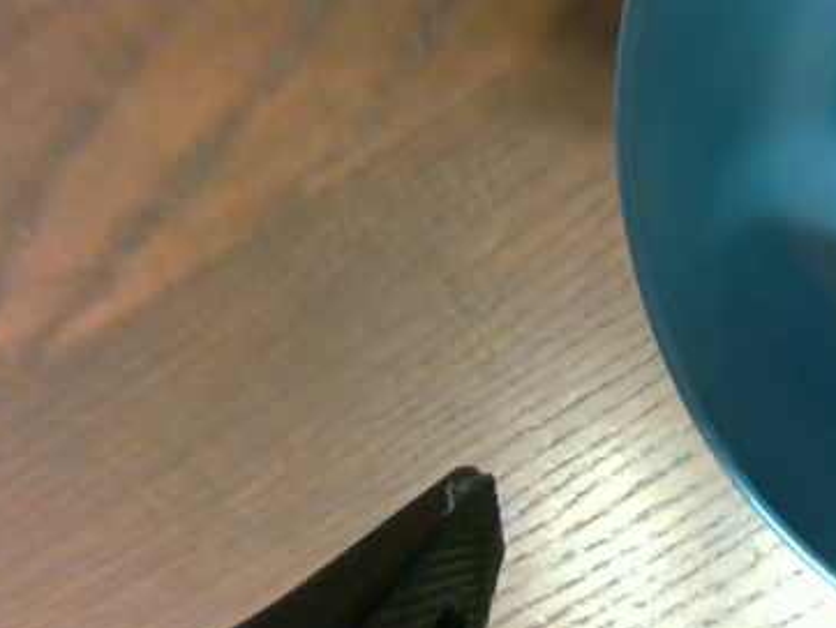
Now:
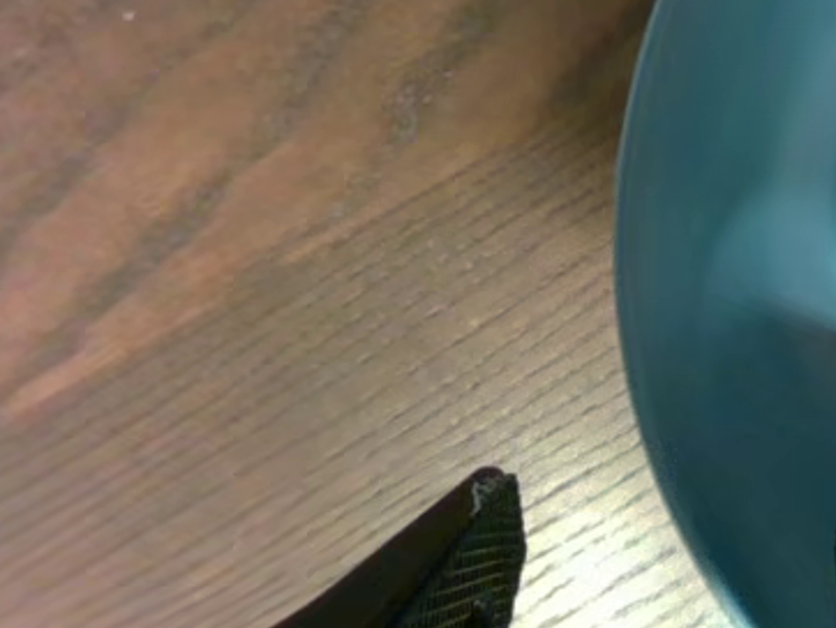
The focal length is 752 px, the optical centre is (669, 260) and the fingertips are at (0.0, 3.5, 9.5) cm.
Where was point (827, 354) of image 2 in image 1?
[830, 257]
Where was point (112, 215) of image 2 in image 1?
[137, 154]
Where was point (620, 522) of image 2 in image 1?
[639, 430]
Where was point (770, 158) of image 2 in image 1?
[768, 85]
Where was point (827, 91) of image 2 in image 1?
[823, 9]
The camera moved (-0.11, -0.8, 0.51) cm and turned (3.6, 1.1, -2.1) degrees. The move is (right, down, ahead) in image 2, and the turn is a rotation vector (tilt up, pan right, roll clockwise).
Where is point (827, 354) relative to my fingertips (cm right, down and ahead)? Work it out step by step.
In image 1: (830, 257)
Lens distortion: small
With the camera's turn undone = (830, 257) rotated by (-3.6, -1.1, 2.1) degrees = (814, 310)
Shift in y = 310 - 354 = -44 px
Pixels from centre = 310 - 260 = 50 px
Depth = (focal length * move down - pixels from centre * move ahead) / shift = (752 * (-0.8) - 50 * 0.51) / (-44) = (-601.6 - 25.5) / (-44) = -627.1 / (-44) = 14.3 cm
Right of the camera = (x - centre x) * depth / focal length = (827 - 669) * 14.3 / 752 = 3.0 cm
Down from the camera = (y - centre y) * depth / focal length = (354 - 260) * 14.3 / 752 = 1.8 cm
Offset = (right, down, depth) - fingertips = (3.0, 1.8, 14.3) - (0.0, 3.5, 9.5) = (3.0, -1.7, 4.8) cm
Is that point where the fingertips would close? no
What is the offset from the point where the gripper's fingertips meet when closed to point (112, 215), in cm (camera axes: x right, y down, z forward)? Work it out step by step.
In image 1: (137, 154)
Lens distortion: small
With the camera's turn undone = (137, 154) rotated by (-3.6, -1.1, 2.1) degrees = (123, 181)
Shift in y = 181 - 215 = -34 px
Pixels from centre = 181 - 260 = -79 px
Depth = (focal length * move down - pixels from centre * move ahead) / shift = (752 * (-0.8) - (-79) * 0.51) / (-34) = (-601.6 - (-40.29)) / (-34) = -561.31 / (-34) = 16.5 cm
Right of the camera ≈ -12.4 cm
Down from the camera ≈ -1.0 cm
Offset = (right, down, depth) - fingertips = (-12.4, -1.0, 16.5) - (0.0, 3.5, 9.5) = (-12.4, -4.5, 7.0) cm
Is that point where the fingertips would close? no
